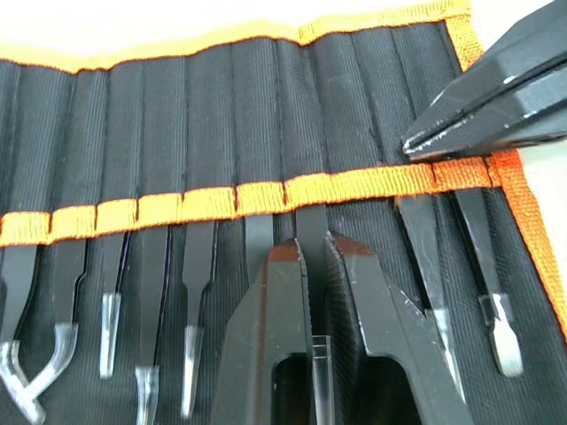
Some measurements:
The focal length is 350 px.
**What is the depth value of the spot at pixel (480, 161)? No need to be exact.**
11cm

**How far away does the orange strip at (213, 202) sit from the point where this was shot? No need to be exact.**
11cm

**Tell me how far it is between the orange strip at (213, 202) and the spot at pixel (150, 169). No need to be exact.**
3cm

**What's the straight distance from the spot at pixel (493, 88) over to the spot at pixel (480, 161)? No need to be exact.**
2cm

